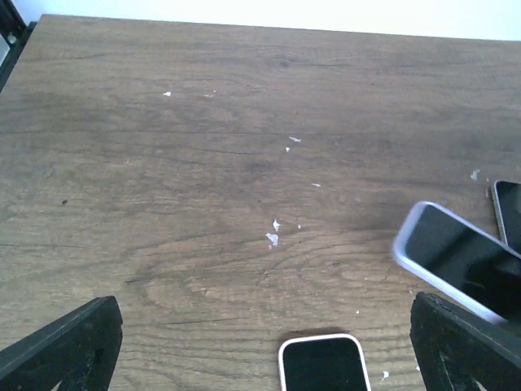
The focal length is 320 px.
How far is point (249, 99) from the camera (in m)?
0.439
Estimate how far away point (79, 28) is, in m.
0.486
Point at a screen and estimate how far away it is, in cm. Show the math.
Position in the image: (322, 364)
Edge pixels: (278, 362), (364, 362)
Span in the image = 364 - 278 = 86 px
Actual span ≈ 7.6 cm
Depth = focal length · actual span / span in the image = 320 · 7.6 / 86 = 28.3 cm
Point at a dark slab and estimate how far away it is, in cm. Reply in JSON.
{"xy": [509, 211], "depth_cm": 37.3}
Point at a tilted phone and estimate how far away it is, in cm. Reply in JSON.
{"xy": [456, 261], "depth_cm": 27.0}
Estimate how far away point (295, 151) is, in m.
0.402
